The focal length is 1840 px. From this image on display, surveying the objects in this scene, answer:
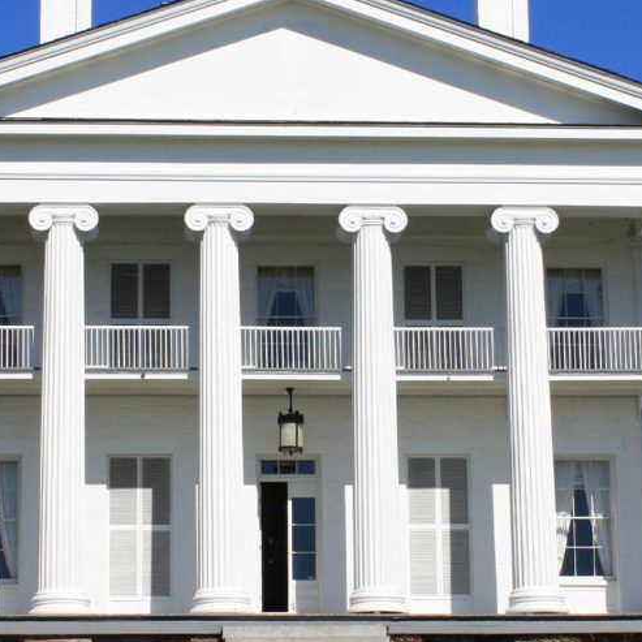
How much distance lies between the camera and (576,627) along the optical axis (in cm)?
2813

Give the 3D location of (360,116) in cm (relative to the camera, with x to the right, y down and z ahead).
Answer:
(68, -356, 3209)

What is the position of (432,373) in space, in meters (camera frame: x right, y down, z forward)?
(2.02, 0.94, 33.36)

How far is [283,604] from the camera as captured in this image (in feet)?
111

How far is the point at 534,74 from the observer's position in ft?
105

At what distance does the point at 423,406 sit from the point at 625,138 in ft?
20.7

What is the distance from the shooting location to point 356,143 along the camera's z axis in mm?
32001

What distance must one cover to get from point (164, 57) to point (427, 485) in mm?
9228

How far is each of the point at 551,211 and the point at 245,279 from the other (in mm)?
6063

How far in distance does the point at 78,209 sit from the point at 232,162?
9.09 feet

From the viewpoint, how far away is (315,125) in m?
31.7

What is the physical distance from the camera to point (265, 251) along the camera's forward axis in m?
34.7

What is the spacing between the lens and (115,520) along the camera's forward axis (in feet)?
110

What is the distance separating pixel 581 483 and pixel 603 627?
273 inches

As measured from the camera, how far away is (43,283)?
107 feet

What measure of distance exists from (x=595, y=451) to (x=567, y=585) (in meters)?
2.56

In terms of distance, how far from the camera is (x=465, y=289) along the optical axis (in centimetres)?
3496

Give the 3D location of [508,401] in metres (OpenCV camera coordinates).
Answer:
(3.20, 1.38, 31.56)
